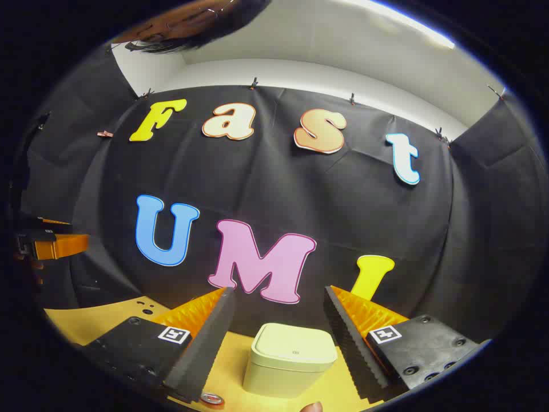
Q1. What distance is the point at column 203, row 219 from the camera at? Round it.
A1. About 63 cm

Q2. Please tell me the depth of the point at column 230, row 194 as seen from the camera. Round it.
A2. About 64 cm

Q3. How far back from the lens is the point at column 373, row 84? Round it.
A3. About 81 cm

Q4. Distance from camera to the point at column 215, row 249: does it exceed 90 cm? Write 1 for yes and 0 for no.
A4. 0

